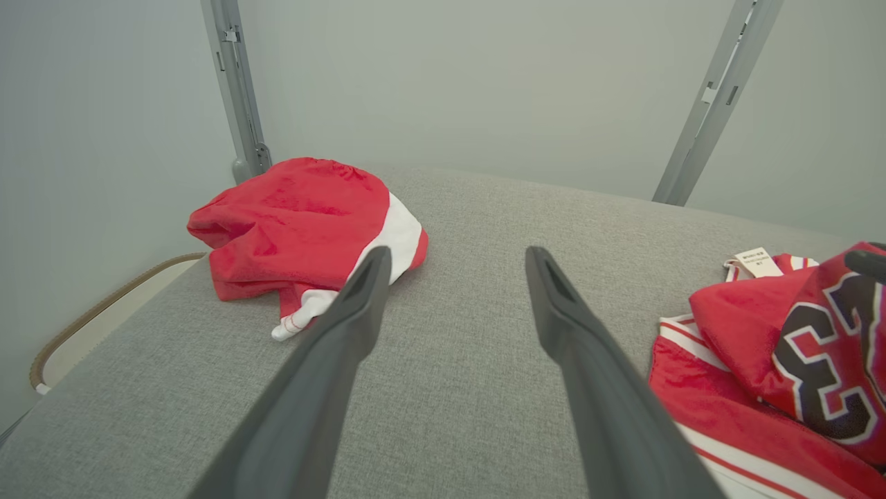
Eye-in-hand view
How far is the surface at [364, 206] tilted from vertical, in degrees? 77
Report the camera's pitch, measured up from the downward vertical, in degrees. 49
